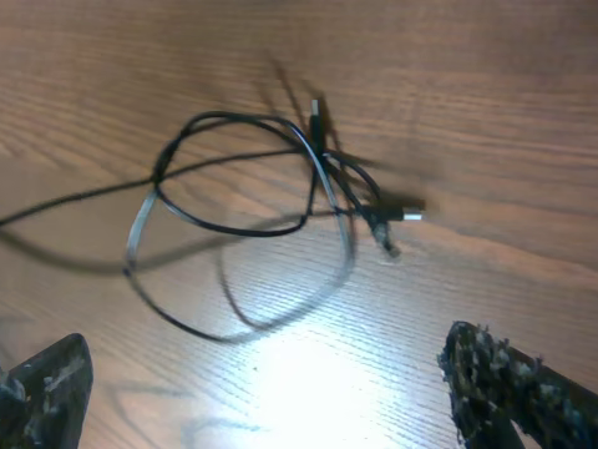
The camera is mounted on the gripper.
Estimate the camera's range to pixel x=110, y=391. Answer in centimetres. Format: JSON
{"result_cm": 40.2}
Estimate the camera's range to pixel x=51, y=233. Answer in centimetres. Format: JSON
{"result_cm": 41.4}
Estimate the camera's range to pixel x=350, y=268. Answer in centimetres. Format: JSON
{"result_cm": 31.6}
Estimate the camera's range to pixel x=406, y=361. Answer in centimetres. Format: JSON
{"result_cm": 30.7}
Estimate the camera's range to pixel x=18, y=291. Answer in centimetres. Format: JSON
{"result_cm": 43.7}
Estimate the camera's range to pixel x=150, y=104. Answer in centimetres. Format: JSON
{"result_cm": 36.3}
